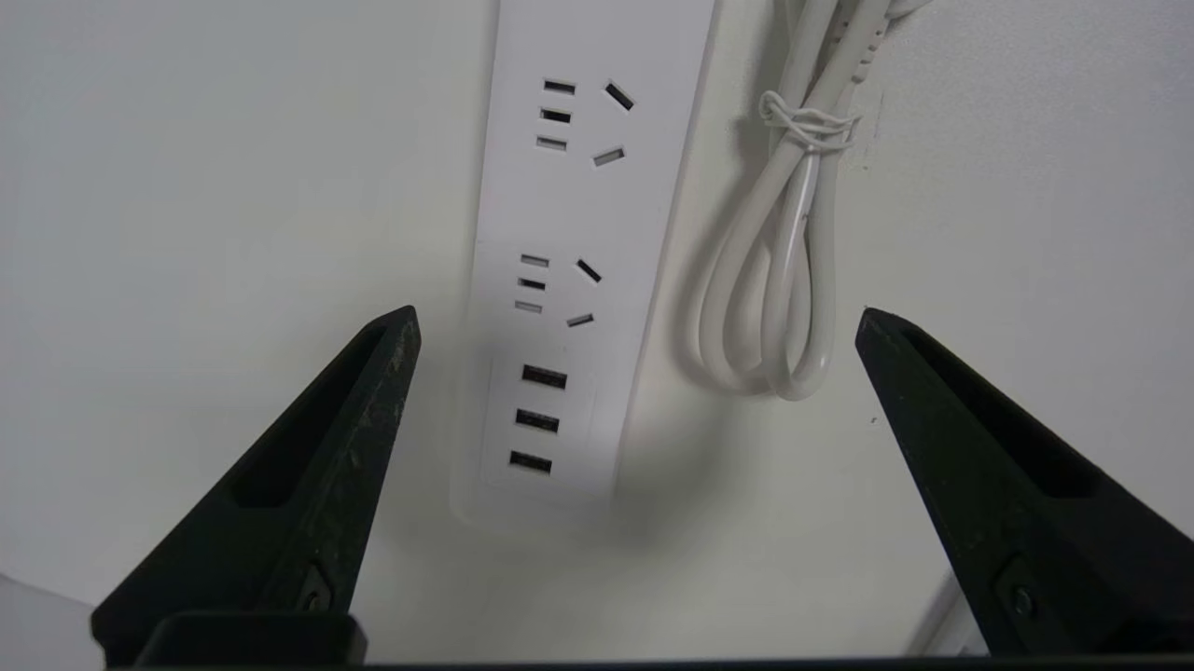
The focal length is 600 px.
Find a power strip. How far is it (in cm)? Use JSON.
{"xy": [594, 59], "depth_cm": 13.6}
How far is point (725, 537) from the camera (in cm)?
21.1
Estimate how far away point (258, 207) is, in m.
0.203
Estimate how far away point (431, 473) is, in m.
0.229
